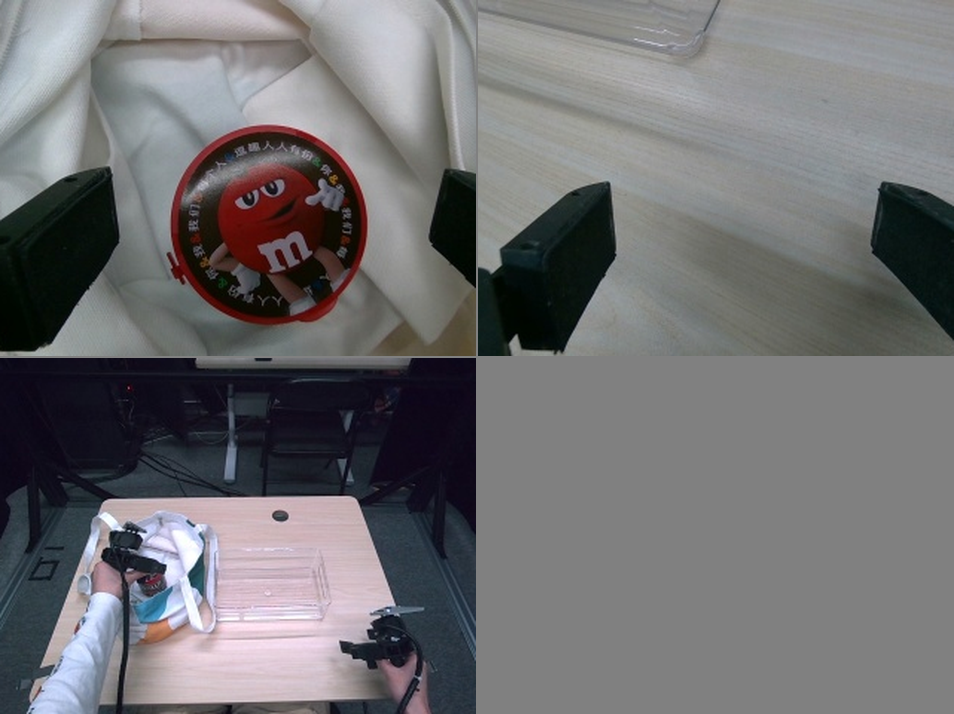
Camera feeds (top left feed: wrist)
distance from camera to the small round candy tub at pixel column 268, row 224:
4.0 inches
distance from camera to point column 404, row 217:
6.6 inches
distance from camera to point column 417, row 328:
5.4 inches
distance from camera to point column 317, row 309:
4.0 inches
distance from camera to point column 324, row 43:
6.3 inches
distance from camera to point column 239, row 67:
7.6 inches
